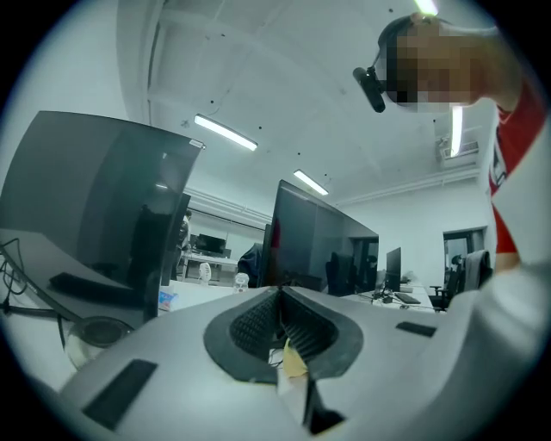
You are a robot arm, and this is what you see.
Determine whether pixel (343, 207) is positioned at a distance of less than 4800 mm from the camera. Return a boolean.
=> true
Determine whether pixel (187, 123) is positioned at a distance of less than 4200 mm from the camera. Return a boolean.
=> true
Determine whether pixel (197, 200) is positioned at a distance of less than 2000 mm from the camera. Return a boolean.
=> false
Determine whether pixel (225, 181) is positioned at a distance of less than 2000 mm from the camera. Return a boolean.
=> false
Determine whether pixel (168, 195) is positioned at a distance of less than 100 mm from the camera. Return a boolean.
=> false
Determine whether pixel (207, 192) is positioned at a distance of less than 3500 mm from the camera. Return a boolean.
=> true
